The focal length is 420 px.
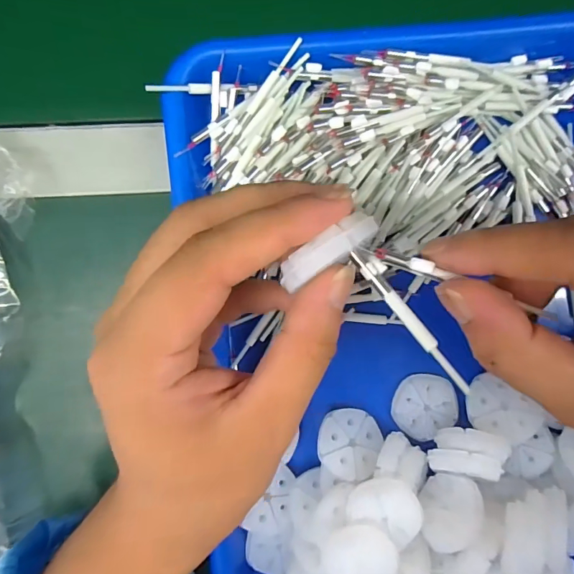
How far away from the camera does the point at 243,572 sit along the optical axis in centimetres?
25.2

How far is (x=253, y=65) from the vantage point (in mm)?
223

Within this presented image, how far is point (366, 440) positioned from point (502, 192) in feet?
0.530

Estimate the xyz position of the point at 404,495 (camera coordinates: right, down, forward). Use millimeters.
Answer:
(61, 108, 223)

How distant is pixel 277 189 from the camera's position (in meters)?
0.143

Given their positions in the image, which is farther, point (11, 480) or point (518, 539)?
point (11, 480)

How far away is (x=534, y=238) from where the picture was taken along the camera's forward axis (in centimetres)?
12.5

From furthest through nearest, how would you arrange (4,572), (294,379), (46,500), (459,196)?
(46,500) > (459,196) > (4,572) > (294,379)

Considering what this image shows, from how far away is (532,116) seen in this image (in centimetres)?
22.8

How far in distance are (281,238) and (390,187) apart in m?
0.125

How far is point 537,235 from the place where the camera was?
124 mm

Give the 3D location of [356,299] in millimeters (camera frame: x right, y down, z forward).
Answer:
(41, 7, 245)

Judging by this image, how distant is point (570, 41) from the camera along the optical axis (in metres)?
0.229

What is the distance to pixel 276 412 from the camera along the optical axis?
5.58 inches

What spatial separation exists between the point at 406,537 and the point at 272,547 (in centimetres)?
8.3

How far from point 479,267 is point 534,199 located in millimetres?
133

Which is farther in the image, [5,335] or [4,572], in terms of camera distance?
[5,335]

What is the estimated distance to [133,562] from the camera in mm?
168

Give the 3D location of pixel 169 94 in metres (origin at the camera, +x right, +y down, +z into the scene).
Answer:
(-0.060, -0.100, 0.217)

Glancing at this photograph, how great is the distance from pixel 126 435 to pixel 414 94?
0.669 ft

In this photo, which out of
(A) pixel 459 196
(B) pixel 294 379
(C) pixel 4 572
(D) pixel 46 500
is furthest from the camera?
(D) pixel 46 500

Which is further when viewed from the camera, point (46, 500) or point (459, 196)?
point (46, 500)

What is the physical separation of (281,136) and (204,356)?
0.114m
